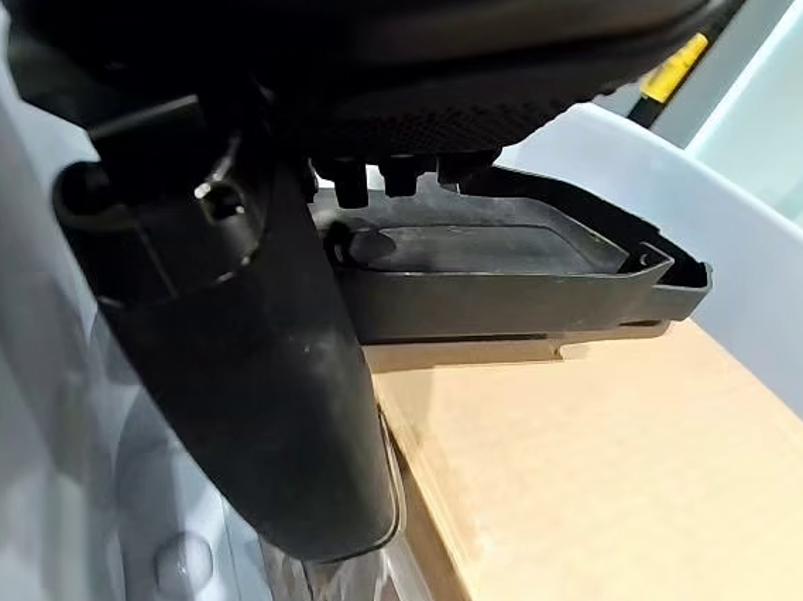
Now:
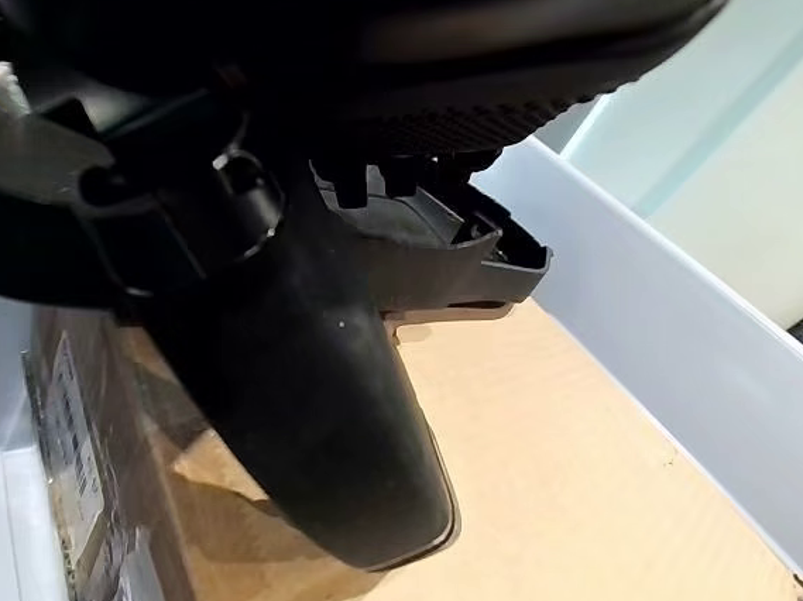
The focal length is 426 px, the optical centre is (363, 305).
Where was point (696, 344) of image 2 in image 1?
out of view
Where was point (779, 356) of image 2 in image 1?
out of view
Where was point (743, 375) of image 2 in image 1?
out of view
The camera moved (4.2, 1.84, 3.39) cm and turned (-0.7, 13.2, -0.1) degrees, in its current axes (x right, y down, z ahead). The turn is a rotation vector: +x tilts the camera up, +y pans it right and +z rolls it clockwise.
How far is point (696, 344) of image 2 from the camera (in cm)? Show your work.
Same point in image 1: out of view, so can't triangulate
Depth by eye ≈ 22.3 cm
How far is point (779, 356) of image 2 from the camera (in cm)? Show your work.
Same point in image 1: out of view, so can't triangulate
Depth by eye ≈ 20.5 cm
